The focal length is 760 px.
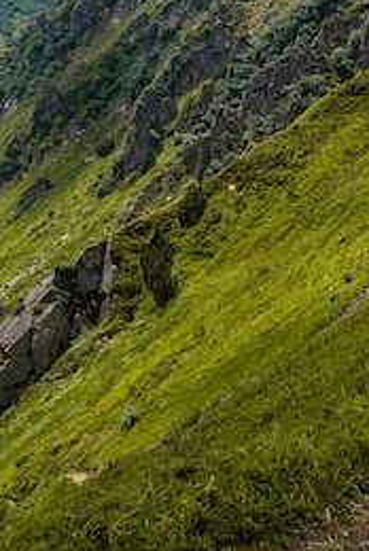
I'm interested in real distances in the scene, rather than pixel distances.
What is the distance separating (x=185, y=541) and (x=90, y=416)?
4268cm

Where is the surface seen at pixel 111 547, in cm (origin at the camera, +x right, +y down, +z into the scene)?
(-119, 461, 1397)

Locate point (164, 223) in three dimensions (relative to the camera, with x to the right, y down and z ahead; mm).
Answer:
(-1869, -5159, 74855)

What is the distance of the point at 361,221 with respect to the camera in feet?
183

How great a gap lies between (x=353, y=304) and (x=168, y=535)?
3103 cm

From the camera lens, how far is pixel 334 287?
47.3 m

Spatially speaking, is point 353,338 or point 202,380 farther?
point 202,380

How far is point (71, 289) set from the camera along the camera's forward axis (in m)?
77.7

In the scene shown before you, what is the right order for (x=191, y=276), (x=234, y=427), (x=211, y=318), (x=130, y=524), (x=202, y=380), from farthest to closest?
1. (x=191, y=276)
2. (x=211, y=318)
3. (x=202, y=380)
4. (x=234, y=427)
5. (x=130, y=524)

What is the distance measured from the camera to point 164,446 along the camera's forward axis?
35.9m

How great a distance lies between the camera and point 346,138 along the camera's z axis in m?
70.6

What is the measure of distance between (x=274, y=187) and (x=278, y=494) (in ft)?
189

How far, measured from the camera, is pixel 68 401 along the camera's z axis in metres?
62.9

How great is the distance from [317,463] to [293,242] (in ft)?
152

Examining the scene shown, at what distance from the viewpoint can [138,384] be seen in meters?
54.4

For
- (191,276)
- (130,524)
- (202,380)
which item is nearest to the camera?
(130,524)

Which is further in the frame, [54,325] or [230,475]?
[54,325]

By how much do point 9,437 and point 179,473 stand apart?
50260 mm

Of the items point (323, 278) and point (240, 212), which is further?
point (240, 212)

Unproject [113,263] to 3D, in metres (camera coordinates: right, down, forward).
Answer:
(-6.69, -1.28, 75.08)

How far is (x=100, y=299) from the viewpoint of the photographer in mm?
74944

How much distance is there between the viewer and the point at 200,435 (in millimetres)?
31646

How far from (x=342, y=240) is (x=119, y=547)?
143ft
